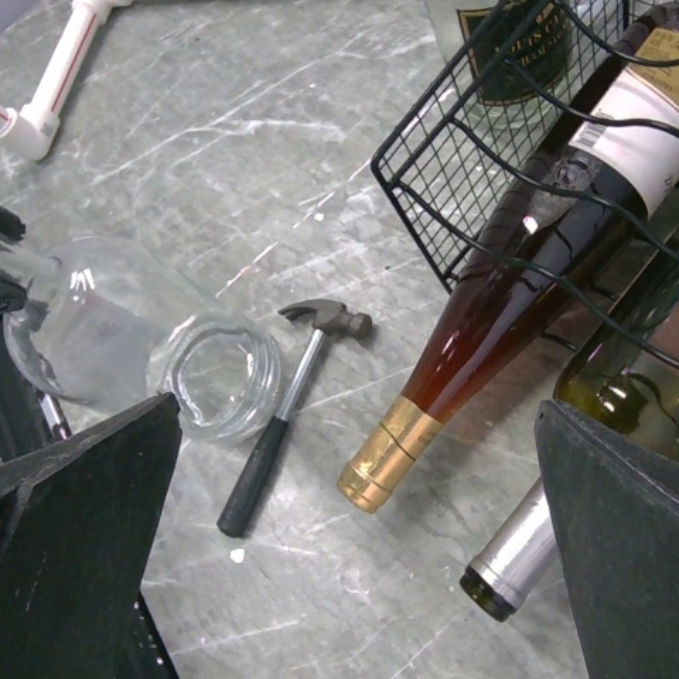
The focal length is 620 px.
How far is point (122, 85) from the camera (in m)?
0.596
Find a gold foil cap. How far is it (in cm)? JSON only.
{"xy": [398, 442], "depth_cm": 32.9}
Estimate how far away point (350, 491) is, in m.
0.332
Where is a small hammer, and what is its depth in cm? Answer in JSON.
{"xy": [334, 321], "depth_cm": 41.0}
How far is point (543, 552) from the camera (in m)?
0.276
